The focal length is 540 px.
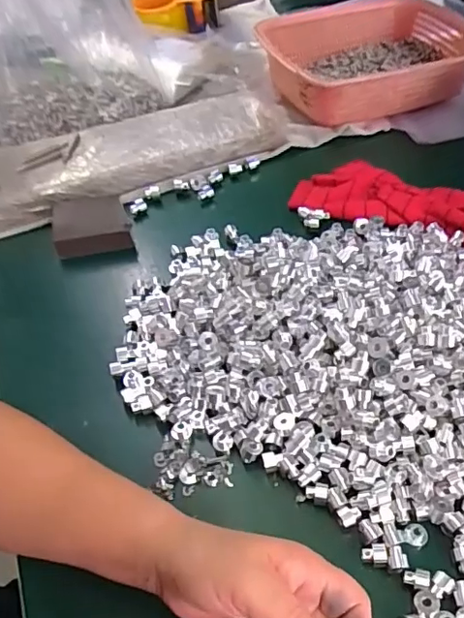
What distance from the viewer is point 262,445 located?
0.42m

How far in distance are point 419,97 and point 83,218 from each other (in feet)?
1.54

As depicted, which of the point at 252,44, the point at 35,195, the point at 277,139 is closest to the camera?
the point at 35,195

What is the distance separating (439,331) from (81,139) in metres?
0.48

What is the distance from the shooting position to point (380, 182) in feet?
2.10

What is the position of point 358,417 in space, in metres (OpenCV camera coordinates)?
(0.104, 0.091, 0.417)

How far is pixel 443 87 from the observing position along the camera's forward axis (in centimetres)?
76.4

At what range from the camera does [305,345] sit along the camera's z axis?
0.46m

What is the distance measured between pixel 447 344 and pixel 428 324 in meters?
0.02

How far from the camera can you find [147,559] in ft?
0.99

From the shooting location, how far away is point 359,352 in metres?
0.44

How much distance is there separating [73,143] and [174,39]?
0.28 m

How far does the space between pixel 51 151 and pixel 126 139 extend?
8.6 centimetres

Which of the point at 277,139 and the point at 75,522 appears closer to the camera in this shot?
the point at 75,522

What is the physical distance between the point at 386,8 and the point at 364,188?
1.204ft

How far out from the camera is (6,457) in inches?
14.26

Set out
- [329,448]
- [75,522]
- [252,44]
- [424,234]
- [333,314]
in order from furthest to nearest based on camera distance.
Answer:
[252,44] > [424,234] > [333,314] > [329,448] > [75,522]

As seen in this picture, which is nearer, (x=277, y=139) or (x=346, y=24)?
(x=277, y=139)

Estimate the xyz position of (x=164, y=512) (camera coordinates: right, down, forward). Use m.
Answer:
(-0.040, 0.128, 0.321)

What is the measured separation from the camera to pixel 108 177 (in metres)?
0.65

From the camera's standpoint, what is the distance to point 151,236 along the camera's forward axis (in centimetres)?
63.3

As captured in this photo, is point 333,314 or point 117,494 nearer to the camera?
point 117,494

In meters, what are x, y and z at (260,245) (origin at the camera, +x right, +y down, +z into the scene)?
(0.034, -0.060, 0.585)
